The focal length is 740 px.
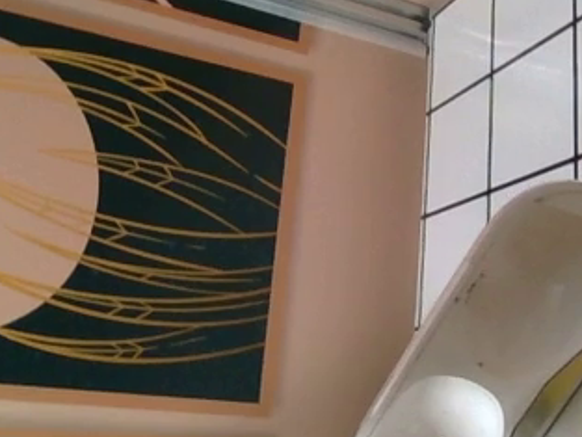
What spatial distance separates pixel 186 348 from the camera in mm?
647

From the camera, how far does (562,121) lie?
0.488 m

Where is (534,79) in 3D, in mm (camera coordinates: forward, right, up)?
(527, 180, 103)

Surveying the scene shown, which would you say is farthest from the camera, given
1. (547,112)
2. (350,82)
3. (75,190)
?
(350,82)

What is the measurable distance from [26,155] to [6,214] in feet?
0.173

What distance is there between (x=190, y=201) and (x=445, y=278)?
0.780 ft

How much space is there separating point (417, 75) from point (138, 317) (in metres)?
0.382

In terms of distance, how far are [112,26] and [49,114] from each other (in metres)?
0.100

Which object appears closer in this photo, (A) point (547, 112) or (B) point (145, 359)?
(A) point (547, 112)

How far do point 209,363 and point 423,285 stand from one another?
0.199m

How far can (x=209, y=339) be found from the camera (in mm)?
655

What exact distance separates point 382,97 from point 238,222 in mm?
205

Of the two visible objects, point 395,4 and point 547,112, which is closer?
point 547,112

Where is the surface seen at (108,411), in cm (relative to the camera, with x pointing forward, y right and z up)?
(61.7, -14.7, -15.8)

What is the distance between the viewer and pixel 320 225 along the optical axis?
2.324ft

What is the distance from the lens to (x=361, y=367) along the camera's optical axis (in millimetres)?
691

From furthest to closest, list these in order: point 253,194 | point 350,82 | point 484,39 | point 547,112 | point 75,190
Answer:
1. point 350,82
2. point 253,194
3. point 75,190
4. point 484,39
5. point 547,112

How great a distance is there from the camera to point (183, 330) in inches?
25.54

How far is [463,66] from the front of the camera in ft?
2.068

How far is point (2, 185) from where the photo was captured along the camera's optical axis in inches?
24.60

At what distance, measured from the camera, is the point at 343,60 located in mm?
752

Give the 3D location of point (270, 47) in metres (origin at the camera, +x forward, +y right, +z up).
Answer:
(0.728, -0.019, 0.168)

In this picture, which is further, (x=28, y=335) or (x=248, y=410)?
(x=248, y=410)
